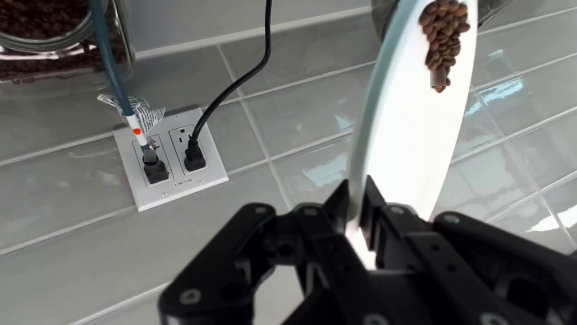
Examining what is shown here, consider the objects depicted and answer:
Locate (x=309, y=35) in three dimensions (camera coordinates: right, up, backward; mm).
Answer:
(31, 215, -555)

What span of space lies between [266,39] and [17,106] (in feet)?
1.07

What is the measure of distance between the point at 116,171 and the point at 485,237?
1.386 feet

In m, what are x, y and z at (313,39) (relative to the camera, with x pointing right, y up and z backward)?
(0.038, 0.209, -0.555)

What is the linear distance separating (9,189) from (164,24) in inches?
11.67

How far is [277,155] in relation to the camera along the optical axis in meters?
0.48

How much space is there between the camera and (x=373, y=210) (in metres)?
0.14

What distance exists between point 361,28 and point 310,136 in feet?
0.78

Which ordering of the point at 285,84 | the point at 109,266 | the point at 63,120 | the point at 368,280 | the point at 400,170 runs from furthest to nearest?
1. the point at 285,84
2. the point at 63,120
3. the point at 109,266
4. the point at 400,170
5. the point at 368,280

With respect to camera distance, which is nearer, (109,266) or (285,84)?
(109,266)

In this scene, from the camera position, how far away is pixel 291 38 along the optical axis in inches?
21.46

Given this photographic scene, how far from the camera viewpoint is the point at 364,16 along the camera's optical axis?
1.957ft

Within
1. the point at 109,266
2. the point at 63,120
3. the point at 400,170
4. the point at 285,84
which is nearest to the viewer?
the point at 400,170

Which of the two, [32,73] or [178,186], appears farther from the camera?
[178,186]

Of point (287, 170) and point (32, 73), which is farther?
point (287, 170)

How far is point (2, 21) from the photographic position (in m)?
0.34

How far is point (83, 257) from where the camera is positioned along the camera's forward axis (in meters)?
0.38

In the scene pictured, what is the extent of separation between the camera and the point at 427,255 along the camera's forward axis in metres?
0.09

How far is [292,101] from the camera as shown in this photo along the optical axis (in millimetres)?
511

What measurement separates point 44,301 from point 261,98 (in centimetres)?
36.3

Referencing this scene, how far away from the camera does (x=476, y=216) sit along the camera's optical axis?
52.4cm

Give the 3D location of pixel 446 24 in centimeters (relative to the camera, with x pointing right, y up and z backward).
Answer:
(8.6, 7.7, -18.3)

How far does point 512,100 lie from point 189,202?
1.973 ft
